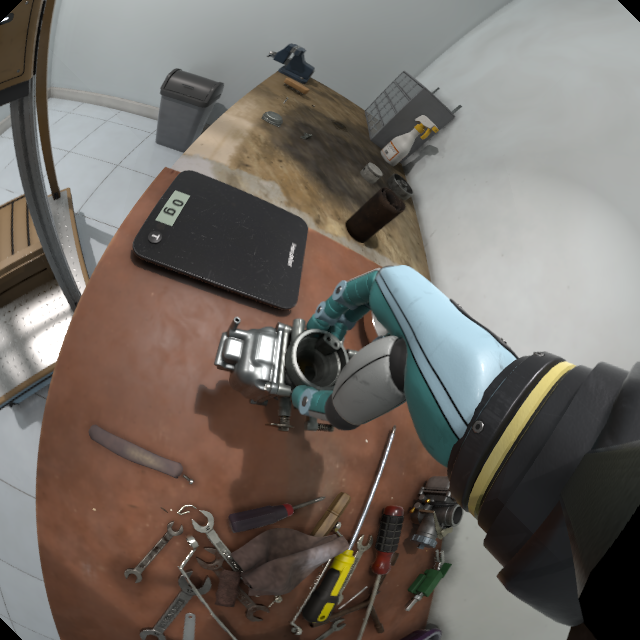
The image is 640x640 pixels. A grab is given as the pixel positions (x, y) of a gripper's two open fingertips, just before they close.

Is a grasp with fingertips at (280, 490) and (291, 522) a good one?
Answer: Yes

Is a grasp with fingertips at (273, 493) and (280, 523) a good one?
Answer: Yes

